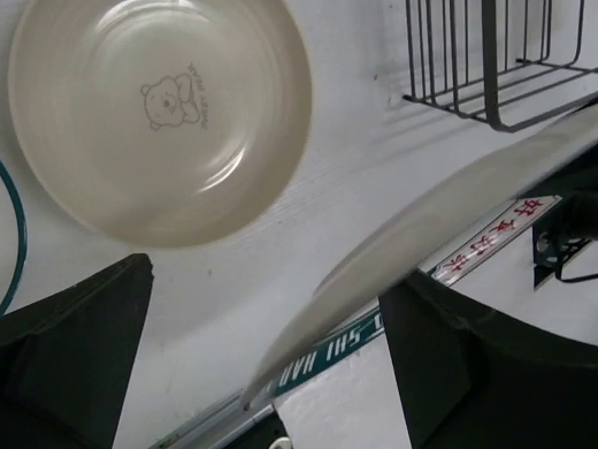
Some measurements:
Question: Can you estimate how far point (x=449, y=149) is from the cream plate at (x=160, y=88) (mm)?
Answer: 308 mm

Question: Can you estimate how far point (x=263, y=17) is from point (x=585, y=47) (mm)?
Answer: 469 mm

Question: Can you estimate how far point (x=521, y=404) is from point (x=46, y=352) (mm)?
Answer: 79 mm

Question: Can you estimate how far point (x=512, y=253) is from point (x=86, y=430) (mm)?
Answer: 587 mm

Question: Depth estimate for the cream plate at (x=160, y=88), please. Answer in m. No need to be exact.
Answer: 0.29 m

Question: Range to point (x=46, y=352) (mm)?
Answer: 81 mm

